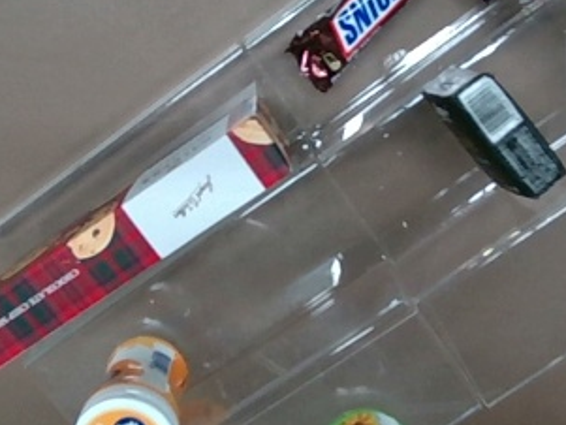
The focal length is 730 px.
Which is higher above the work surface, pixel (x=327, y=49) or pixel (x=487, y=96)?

Pixel (x=487, y=96).

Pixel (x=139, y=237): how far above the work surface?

Roughly 4.4 inches.

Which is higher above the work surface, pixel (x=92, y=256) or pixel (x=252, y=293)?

Pixel (x=92, y=256).

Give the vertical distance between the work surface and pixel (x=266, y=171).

Roughly 4.4 inches.

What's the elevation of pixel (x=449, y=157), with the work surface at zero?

Roughly 0.0 inches.

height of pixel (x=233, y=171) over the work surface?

Roughly 4.4 inches.

